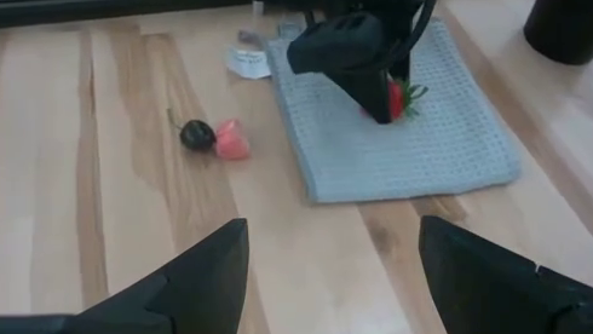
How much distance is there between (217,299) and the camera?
7.7cm

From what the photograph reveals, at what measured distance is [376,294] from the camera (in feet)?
0.86

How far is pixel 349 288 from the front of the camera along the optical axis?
26.3 cm

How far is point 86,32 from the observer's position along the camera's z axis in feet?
1.21

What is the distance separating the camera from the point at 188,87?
34.4cm

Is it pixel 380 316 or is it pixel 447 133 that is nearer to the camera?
pixel 380 316

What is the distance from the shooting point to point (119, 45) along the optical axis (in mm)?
363

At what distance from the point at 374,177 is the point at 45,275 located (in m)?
0.23

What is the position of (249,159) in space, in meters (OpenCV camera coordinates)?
(-0.037, -0.006, 0.310)

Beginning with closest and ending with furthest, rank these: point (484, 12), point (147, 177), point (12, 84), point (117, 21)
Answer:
point (147, 177), point (12, 84), point (117, 21), point (484, 12)

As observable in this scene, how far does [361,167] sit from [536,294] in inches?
9.69

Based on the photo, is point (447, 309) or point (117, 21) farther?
point (117, 21)

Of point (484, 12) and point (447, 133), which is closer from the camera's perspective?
point (447, 133)

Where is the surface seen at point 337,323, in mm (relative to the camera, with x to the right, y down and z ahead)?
(26, 99, 250)

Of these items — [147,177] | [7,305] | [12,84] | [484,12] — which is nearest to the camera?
[7,305]

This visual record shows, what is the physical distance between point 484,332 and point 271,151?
251 mm

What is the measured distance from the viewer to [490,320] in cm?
7.4

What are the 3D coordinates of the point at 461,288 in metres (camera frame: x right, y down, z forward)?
(0.035, 0.026, 0.084)

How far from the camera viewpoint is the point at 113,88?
1.096 feet

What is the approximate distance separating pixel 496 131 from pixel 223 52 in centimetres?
25.7

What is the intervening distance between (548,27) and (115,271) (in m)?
0.47

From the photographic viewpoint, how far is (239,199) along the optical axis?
0.29m
